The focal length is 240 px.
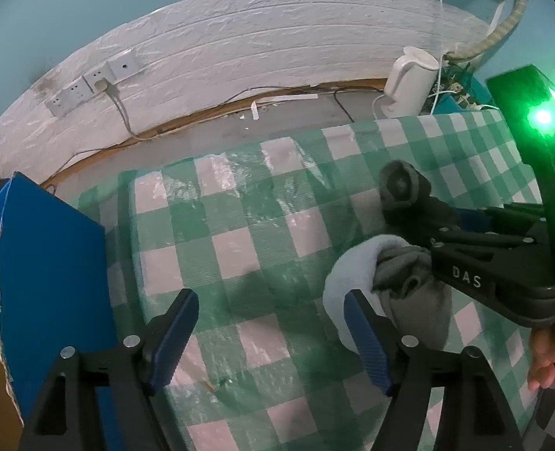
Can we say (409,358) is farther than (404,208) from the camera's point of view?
No

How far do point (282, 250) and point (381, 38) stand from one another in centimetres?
79.5

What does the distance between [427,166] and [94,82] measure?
783 millimetres

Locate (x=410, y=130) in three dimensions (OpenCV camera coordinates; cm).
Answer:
(14.0, -10.0, 21.4)

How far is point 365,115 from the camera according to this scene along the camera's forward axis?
71.7 cm

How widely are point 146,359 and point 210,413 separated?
112mm

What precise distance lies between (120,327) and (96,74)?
0.68 meters

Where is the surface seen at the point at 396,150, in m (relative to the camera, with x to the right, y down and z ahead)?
(0.117, -0.073, 0.211)

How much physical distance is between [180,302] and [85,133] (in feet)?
2.77

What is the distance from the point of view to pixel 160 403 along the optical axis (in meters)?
0.13

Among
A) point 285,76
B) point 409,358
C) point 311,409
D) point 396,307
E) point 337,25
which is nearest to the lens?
point 409,358

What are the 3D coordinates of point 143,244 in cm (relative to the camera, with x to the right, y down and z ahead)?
(-10.7, 1.5, 17.3)

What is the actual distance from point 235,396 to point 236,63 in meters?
0.74

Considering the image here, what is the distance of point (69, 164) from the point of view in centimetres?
65.5

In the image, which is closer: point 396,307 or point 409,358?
point 409,358

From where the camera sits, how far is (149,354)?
0.208ft

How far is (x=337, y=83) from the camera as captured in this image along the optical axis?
72.5 centimetres

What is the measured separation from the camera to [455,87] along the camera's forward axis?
63.1 centimetres

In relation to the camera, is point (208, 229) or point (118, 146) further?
point (118, 146)

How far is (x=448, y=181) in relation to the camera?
211 millimetres

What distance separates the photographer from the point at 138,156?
0.69 meters

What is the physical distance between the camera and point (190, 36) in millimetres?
453

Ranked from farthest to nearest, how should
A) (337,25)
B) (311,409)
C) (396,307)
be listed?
(337,25) > (311,409) > (396,307)
